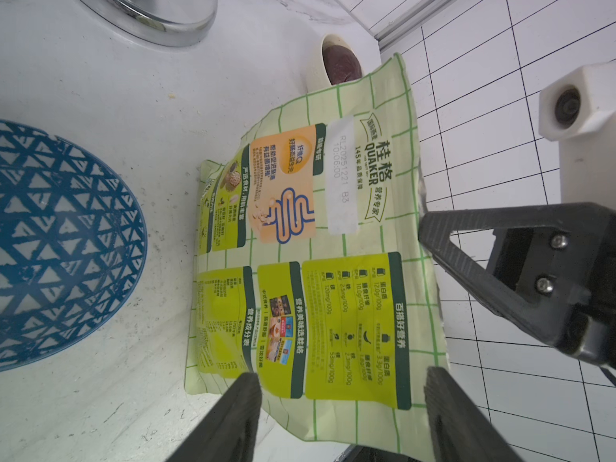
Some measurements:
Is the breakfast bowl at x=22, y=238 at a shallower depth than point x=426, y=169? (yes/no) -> yes
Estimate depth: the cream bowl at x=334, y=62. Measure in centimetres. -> 36.3cm from the camera.
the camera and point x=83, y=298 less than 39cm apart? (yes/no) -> yes
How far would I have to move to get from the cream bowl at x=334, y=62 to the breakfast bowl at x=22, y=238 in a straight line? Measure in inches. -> Close to 14.1in.
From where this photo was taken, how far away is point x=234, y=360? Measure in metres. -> Roughly 0.182m.
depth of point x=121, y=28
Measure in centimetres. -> Estimated at 24.4cm.
